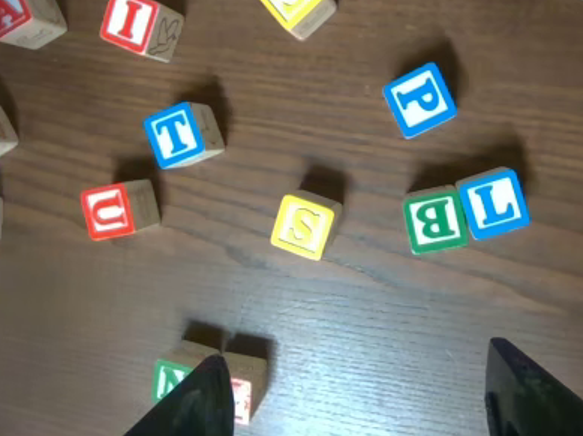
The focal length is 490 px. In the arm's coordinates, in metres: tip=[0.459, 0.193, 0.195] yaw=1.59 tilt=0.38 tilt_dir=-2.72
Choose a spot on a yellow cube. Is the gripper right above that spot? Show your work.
Yellow cube: at (307, 218)
Going straight down, the gripper lands at: (399, 242)
Error right in the picture ≈ -0.048 m
Error up in the picture ≈ 0.017 m
Picture right, in the arm's axes = (cos(yaw), sin(yaw)) = (cos(1.59), sin(1.59)) = (-0.019, 1.000)
Picture up, in the arm's axes = (-sin(yaw), cos(yaw)) = (-1.000, -0.019)
Move = error right · picture right + error up · picture up = -0.048 · (-0.019, 1.000) + 0.017 · (-1.000, -0.019) = (-0.016, -0.048) m
Target = tip + move = (0.459, 0.193) + (-0.016, -0.048) = (0.443, 0.145) m
Distance to move = √((-0.016)² + (-0.048)²) = 0.051 m
Lined up (within 0.02 m)? 0.051 ≥ 0.02, so no
